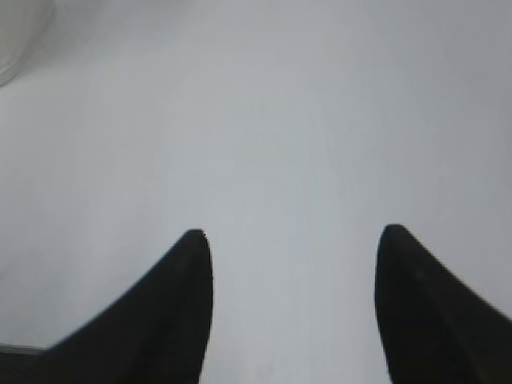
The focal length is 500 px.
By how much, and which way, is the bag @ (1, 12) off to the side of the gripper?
Looks like 21.5 centimeters left.
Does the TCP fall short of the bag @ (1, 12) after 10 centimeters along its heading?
Yes.
